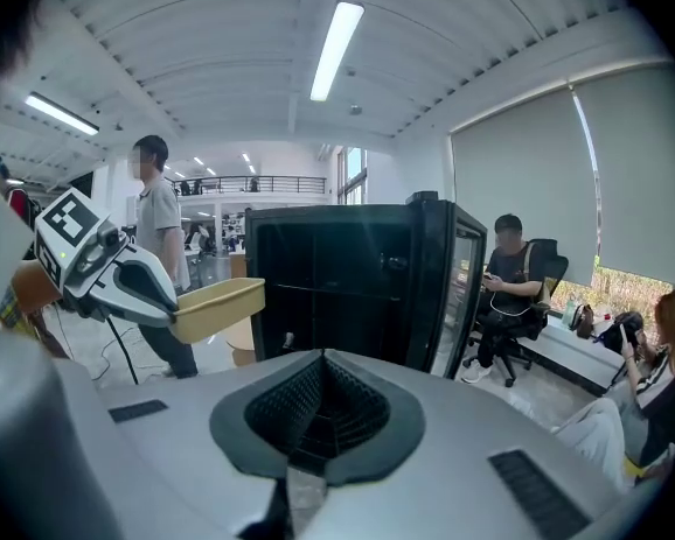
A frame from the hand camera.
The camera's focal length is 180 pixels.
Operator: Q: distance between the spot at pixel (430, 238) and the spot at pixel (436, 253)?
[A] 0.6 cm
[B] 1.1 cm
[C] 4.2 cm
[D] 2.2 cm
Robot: [D]
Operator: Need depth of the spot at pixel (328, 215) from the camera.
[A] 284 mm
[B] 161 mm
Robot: [A]
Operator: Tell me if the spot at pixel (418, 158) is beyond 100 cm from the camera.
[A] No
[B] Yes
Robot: [B]
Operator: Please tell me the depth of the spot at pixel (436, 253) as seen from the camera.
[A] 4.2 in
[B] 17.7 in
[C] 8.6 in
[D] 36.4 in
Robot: [C]
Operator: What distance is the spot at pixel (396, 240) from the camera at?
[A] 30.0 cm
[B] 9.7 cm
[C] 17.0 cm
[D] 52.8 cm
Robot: [A]
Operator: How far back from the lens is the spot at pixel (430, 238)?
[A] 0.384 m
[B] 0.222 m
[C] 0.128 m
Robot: [B]
